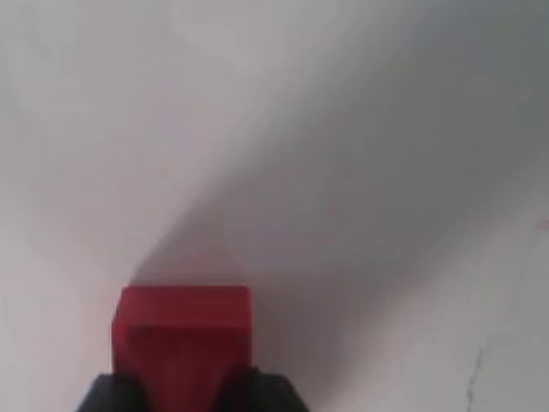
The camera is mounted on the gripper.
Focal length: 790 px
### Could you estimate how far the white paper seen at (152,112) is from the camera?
Around 12.5 cm

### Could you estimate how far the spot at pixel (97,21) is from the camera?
Around 12.1 cm

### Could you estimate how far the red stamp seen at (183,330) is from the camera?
Around 11.1 cm

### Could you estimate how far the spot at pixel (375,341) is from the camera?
Around 13.7 cm

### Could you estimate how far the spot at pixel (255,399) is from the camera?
Around 10.5 cm

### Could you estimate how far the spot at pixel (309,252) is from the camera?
Around 13.2 cm

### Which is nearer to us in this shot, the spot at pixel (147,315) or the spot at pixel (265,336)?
The spot at pixel (147,315)

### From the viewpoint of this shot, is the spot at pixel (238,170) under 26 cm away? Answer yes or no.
Yes

